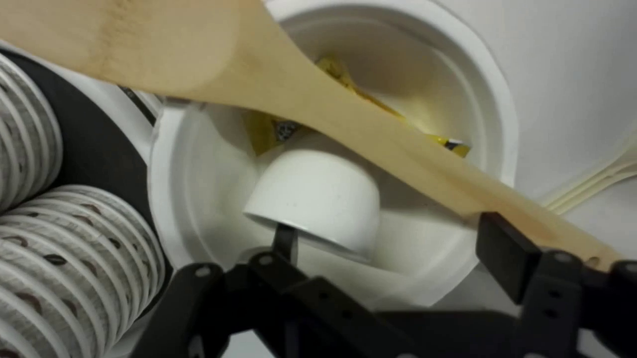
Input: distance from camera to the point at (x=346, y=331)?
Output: 0.080 m
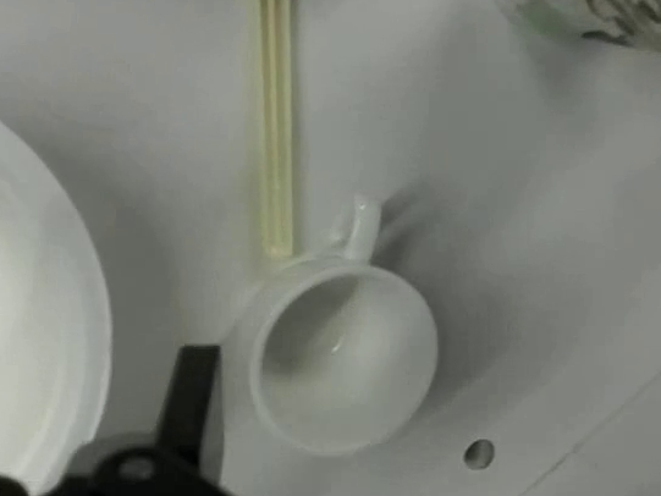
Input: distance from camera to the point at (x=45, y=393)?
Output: 0.250 m
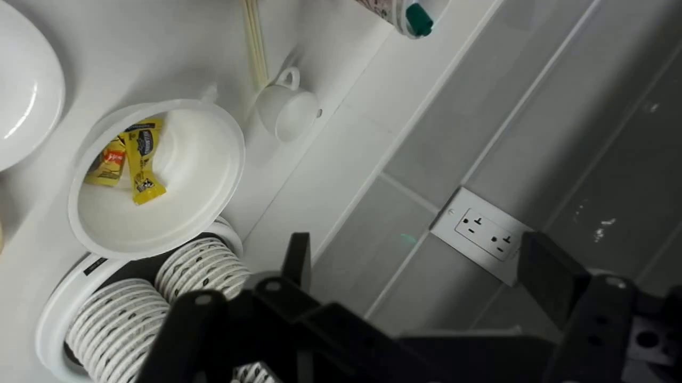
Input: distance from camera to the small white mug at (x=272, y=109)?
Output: 0.414 m
